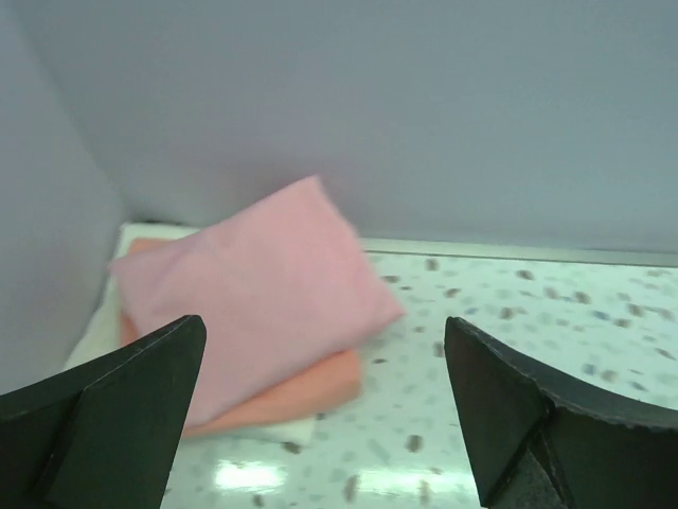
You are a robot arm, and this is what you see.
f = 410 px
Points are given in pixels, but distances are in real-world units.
Prompt: what is distance between the spot at pixel (192, 88) and the spot at pixel (461, 222)
Response: 359 mm

Prompt: What distance separates the spot at pixel (534, 80) from the camera?
Response: 359 mm

Prompt: If I'm looking through this camera, how far away is the spot at pixel (313, 474)?
Response: 416 mm

Prompt: which one is more distant the spot at pixel (192, 88) or the spot at pixel (247, 172)
Response: The spot at pixel (247, 172)

Prompt: Less than 200 mm from the camera: is that where the spot at pixel (560, 151) is?
Response: No

Prompt: How much is the distance from the spot at pixel (560, 151) to the spot at pixel (247, 172)?
Response: 344 mm

Prompt: Does the spot at pixel (461, 222) appear deeper in the image than the spot at pixel (427, 444)?
Response: Yes

Prompt: How distant is the spot at pixel (313, 474) from the spot at pixel (427, 444)?
Response: 123 mm

